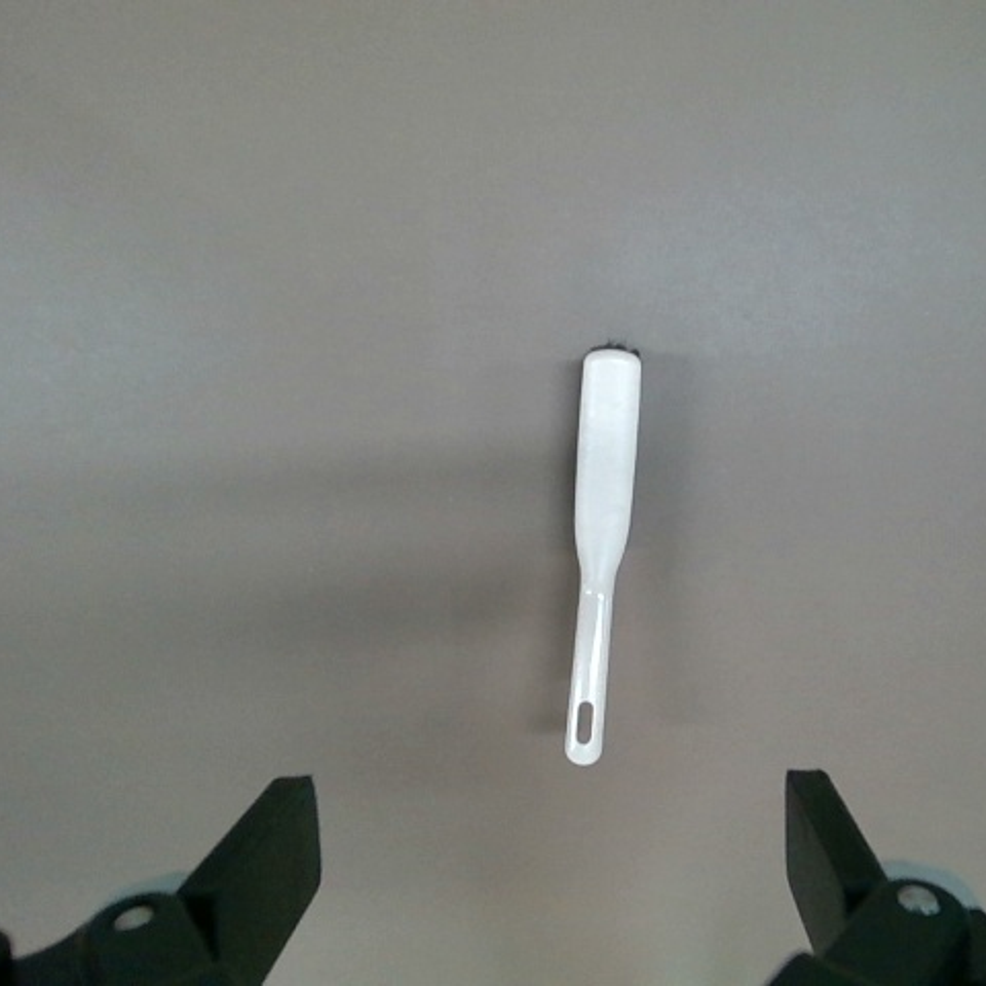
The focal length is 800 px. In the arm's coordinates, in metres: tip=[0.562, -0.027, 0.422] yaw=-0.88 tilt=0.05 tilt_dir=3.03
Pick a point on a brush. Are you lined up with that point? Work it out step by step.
Brush: at (604, 516)
Going straight down, the gripper lands at: (604, 500)
Gap right in the picture ≈ 0.000 m
Gap up in the picture ≈ -0.011 m
Picture right, in the arm's axes = (cos(yaw), sin(yaw)) = (cos(-0.88), sin(-0.88)) = (0.637, -0.771)
Picture up, in the arm's axes = (-sin(yaw), cos(yaw)) = (0.771, 0.637)
Move = gap right × picture right + gap up × picture up = 0.000 × (0.637, -0.771) + (-0.011) × (0.771, 0.637) = (-0.008, -0.007) m
Target = tip + move = (0.562, -0.027) + (-0.008, -0.007) = (0.554, -0.034) m
Length of the move = √((-0.008)² + (-0.007)²) = 0.011 m
Lined up (within 0.02 m)? 0.011 < 0.02, so yes
